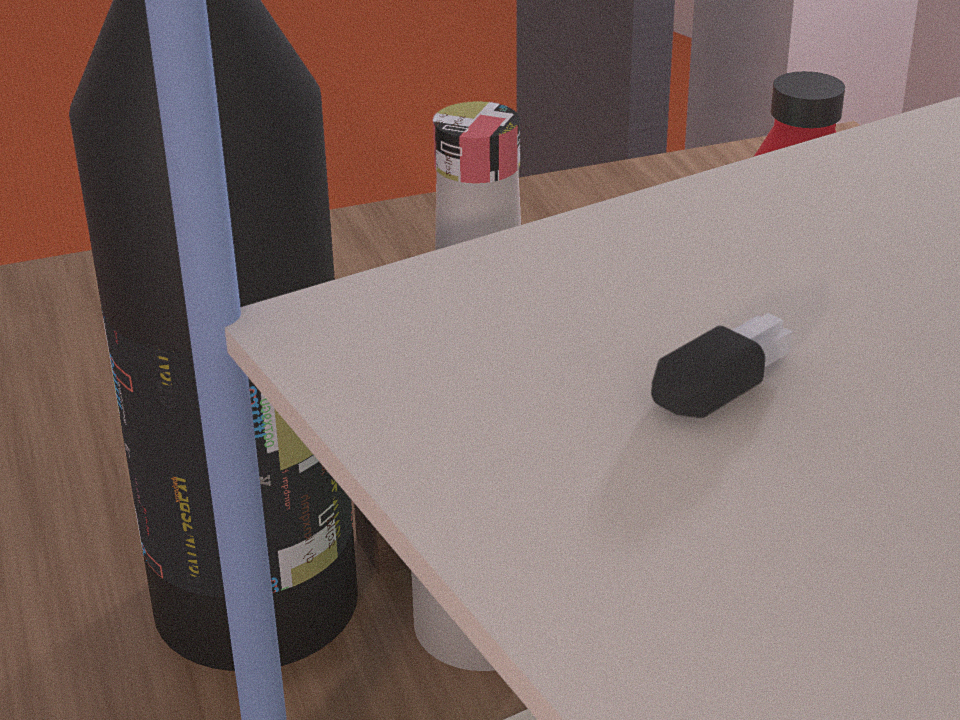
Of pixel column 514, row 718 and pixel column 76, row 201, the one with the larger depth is pixel column 76, row 201.
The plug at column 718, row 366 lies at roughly 40.3 centimeters from the camera.
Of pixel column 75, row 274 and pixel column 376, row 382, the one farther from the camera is pixel column 75, row 274.
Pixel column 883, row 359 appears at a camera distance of 42.9 centimeters.
